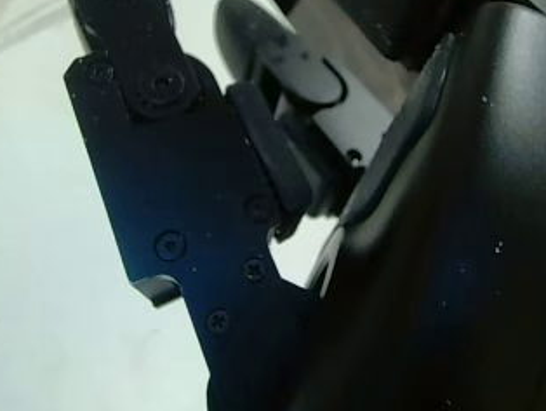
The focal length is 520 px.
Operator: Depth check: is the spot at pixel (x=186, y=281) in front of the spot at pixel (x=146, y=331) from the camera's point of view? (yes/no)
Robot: Yes.
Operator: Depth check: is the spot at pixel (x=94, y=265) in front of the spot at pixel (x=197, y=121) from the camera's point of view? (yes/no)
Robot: No.
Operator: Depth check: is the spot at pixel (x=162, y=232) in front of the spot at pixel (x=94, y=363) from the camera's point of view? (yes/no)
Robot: Yes.
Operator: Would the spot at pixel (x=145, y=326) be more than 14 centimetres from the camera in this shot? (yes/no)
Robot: Yes.
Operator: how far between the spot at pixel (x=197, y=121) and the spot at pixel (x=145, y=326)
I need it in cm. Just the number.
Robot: 23.7
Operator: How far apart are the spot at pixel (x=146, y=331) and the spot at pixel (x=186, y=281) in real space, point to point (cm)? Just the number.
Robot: 23.6
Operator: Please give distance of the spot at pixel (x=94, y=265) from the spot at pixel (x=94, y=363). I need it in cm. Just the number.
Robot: 4.8
